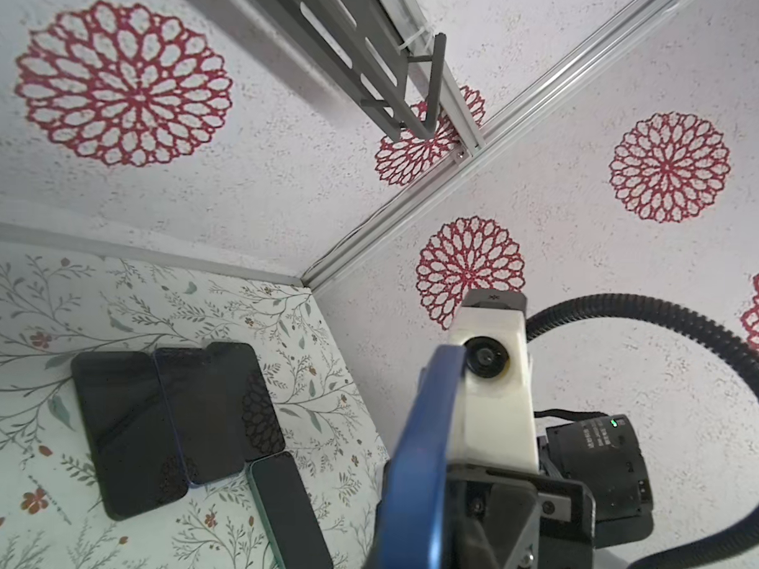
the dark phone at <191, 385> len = 5.7 in.
